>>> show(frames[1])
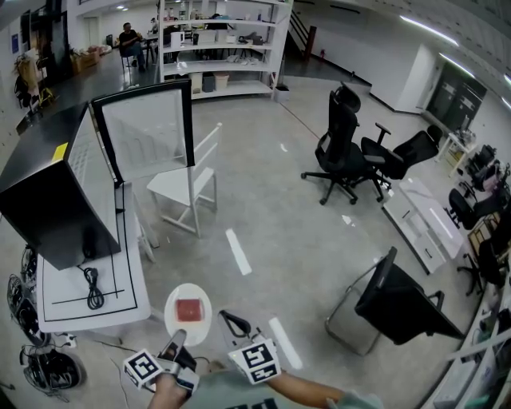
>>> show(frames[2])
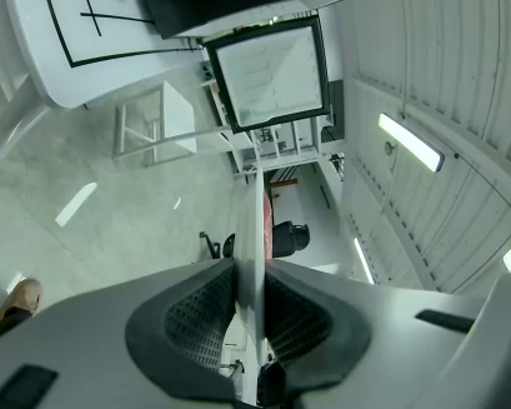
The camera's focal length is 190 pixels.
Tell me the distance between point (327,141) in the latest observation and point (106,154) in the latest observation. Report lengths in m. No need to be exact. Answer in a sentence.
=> My estimate is 4.2 m.
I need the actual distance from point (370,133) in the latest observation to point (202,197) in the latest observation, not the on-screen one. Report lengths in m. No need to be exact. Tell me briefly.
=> Straight line: 3.3 m.
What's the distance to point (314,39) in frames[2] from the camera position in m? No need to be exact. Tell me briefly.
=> Estimated at 0.5 m.
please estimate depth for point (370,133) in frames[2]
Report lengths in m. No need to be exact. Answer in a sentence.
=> I'd say 3.2 m.
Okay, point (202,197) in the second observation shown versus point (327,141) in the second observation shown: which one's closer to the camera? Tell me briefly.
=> Should be point (202,197) in the second observation shown.
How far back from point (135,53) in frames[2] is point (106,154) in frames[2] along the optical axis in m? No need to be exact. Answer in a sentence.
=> Point (106,154) in frames[2] is 0.7 m farther back.
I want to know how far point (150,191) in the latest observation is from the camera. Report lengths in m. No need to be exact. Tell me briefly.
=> About 1.4 m from the camera.
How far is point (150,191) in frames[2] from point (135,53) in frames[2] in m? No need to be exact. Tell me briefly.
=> approx 1.3 m
